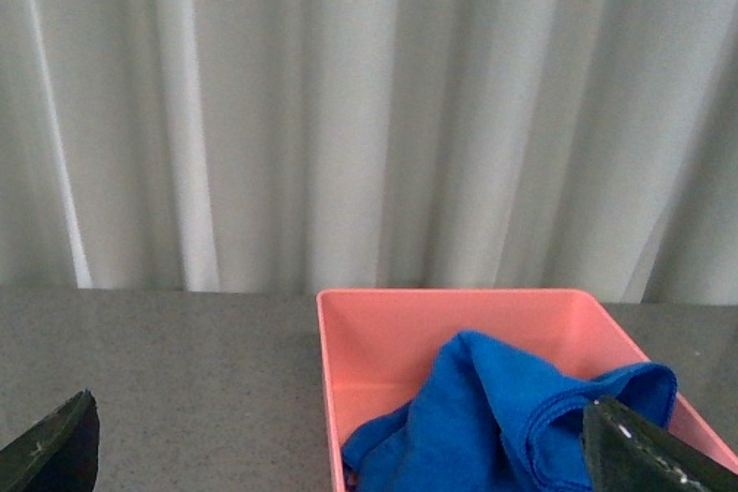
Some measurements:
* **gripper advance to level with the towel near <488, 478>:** 0.210 meters
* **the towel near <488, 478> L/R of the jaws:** Right
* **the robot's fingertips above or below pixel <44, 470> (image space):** Above
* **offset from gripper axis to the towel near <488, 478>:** 0.136 meters right / 0.256 meters down
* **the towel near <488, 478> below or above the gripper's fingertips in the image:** Below
